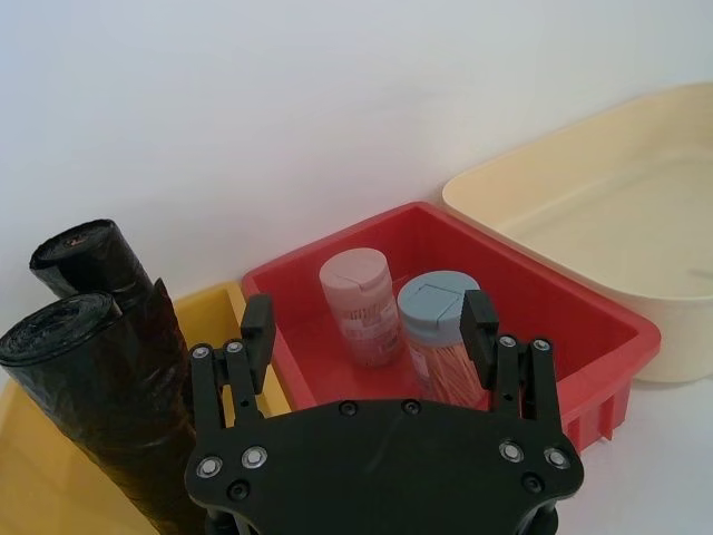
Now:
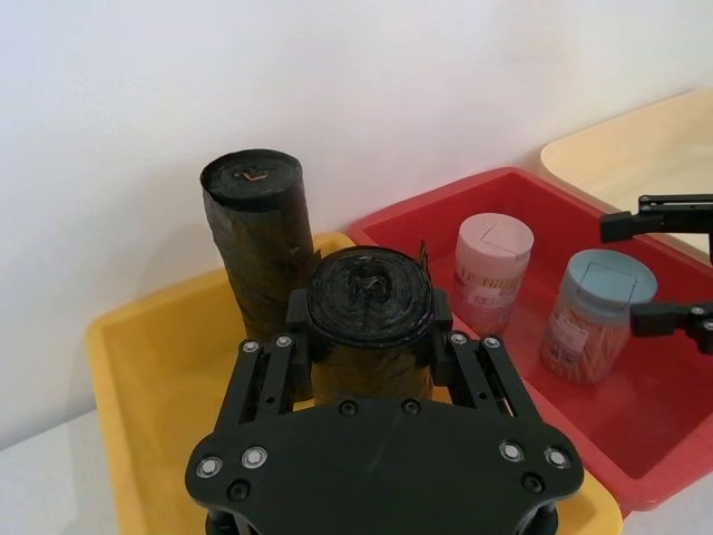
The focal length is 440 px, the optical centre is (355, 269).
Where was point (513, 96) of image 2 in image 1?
[395, 138]
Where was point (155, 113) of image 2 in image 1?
[21, 205]
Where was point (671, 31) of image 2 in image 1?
[580, 47]
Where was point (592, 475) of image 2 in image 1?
hidden
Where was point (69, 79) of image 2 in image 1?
out of view
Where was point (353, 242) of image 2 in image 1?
[242, 293]
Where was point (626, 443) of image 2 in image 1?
hidden
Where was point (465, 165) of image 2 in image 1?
[361, 207]
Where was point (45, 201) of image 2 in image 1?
out of view
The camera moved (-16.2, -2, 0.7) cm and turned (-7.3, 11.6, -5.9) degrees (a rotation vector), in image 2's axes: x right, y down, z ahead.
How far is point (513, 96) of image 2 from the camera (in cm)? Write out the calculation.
Same point in image 1: (395, 138)
Lens distortion: small
With the camera's turn undone = (395, 138) rotated by (7.3, -11.6, 5.9) degrees = (322, 75)
Disparity in x = 322 - 513 = -191 px
Pixels from centre = 322 - 355 = -33 px
Depth = (focal length * move right - pixels from centre * move ahead) / disparity = (440 * (-16.2) - (-33) * 0.7) / (-191) = (-7128 - (-23.1)) / (-191) = -7104.9 / (-191) = 37.2 cm
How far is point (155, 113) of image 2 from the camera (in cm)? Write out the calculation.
Same point in image 1: (21, 205)
Lens distortion: small
With the camera's turn undone = (21, 205) rotated by (7.3, -11.6, 5.9) degrees = (-151, 77)
Disparity in x = -151 - 155 = -306 px
Pixels from centre = -151 - 355 = -506 px
Depth = (focal length * move right - pixels from centre * move ahead) / disparity = (440 * (-16.2) - (-506) * 0.7) / (-306) = (-7128 - (-354.2)) / (-306) = -6773.8 / (-306) = 22.1 cm
